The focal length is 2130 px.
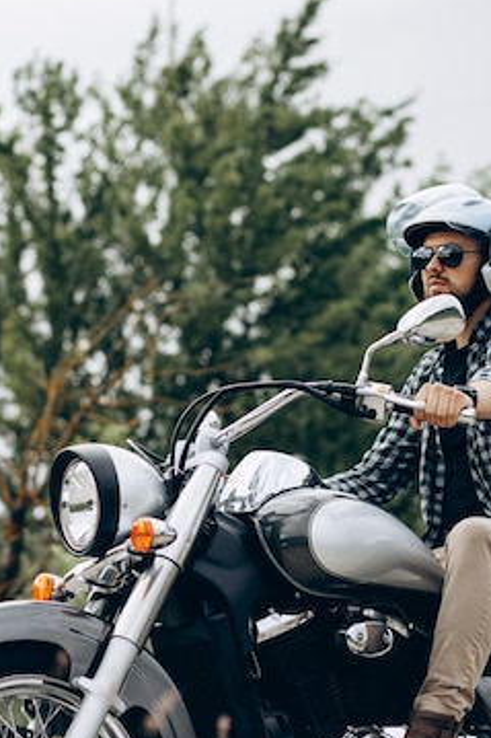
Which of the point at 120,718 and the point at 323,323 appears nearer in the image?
the point at 120,718

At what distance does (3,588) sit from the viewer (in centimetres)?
1607

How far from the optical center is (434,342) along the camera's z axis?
5.36 meters

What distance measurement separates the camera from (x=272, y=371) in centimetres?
1936

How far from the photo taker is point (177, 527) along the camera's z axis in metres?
5.31

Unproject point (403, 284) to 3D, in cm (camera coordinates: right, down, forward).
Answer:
(165, -88, 2218)

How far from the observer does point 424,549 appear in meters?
5.73

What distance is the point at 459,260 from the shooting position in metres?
6.10

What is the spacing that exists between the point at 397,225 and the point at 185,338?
511 inches

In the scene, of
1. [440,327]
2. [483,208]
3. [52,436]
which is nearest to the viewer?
[440,327]

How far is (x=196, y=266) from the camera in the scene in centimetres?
1924

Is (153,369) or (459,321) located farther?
(153,369)

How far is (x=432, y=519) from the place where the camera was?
20.4ft

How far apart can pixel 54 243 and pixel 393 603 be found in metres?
13.9

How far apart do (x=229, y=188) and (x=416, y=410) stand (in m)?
13.9

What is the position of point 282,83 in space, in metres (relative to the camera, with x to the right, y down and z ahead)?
(0.36, -2.81, 20.89)

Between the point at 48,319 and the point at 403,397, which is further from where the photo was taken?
the point at 48,319

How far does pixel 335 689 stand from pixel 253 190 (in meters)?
14.4

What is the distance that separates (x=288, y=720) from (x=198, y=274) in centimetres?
1377

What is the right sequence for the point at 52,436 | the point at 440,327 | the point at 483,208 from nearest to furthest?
the point at 440,327, the point at 483,208, the point at 52,436

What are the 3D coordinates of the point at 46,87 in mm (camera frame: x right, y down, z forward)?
(-1860, -2627, 19795)

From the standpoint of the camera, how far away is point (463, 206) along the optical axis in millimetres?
6101

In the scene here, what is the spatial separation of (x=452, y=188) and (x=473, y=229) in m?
0.20
